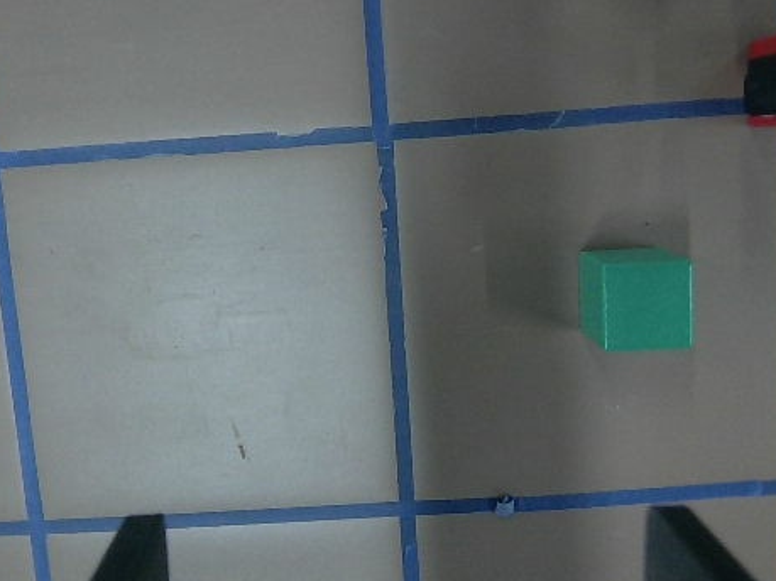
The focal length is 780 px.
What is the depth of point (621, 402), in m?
0.485
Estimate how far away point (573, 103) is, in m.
0.459
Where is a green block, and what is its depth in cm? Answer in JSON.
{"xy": [633, 289], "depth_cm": 42.9}
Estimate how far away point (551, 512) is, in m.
0.498
